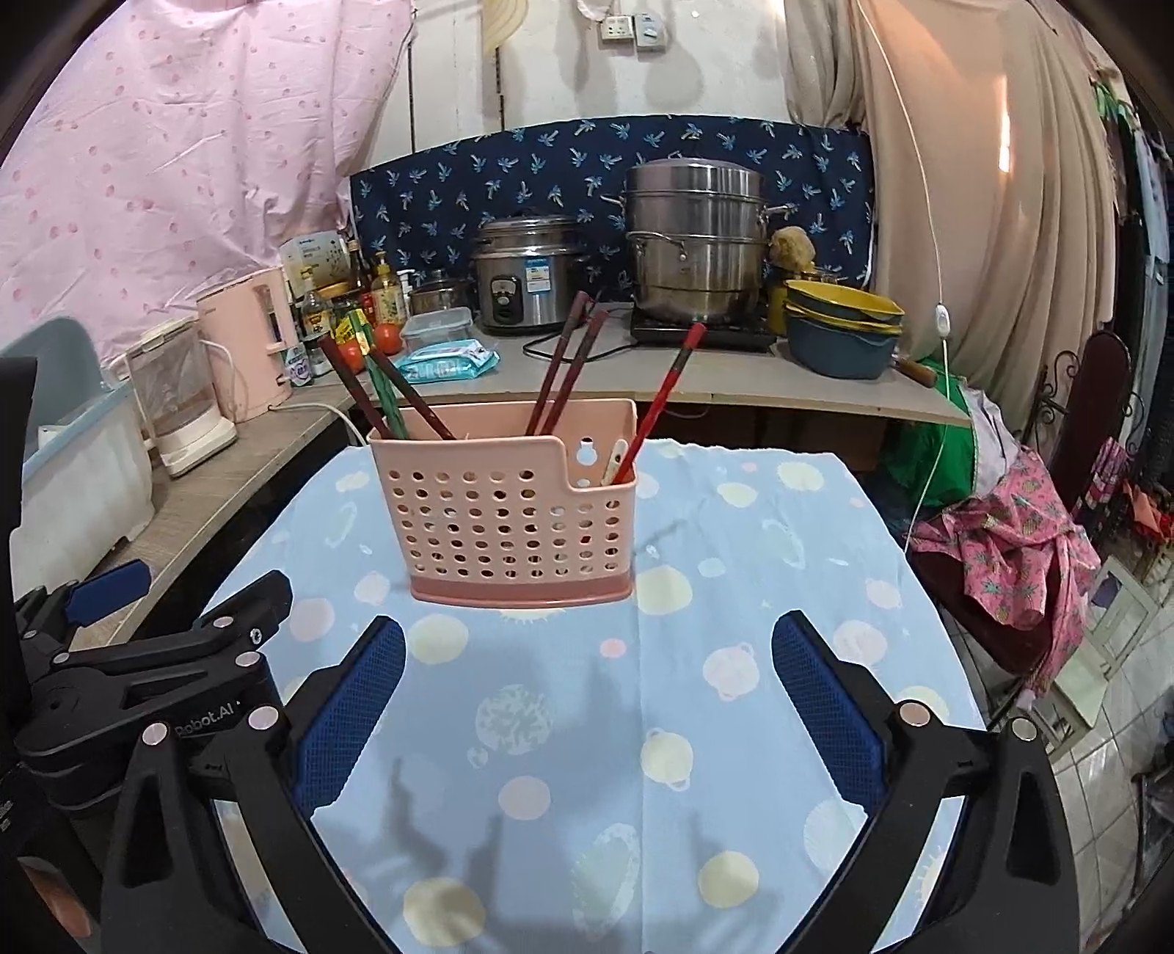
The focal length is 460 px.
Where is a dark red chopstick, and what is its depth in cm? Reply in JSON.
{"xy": [698, 329], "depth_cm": 30.6}
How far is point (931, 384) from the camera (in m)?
0.691
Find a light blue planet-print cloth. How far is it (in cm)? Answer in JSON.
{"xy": [588, 780], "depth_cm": 23.1}
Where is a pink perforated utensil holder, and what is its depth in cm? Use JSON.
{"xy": [499, 518], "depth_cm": 30.8}
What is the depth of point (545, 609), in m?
0.347
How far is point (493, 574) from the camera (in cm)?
33.7
